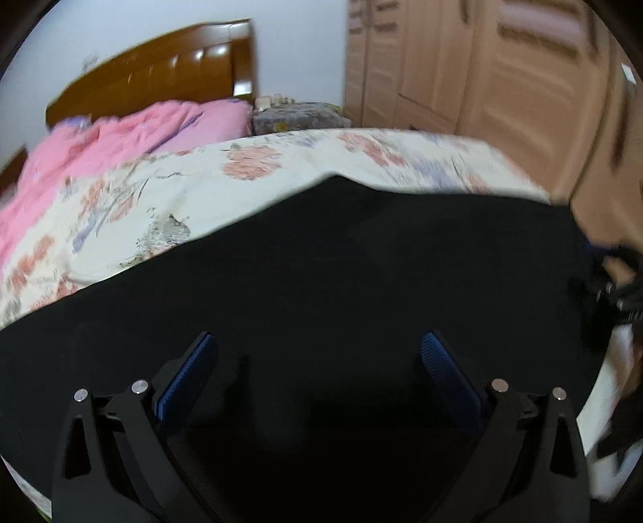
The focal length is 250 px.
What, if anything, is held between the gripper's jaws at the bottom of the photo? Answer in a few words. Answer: Nothing; the jaws are open
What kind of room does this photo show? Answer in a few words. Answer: A bedroom
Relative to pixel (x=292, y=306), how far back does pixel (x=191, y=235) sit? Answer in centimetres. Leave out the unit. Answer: 6.1
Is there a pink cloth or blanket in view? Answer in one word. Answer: Yes
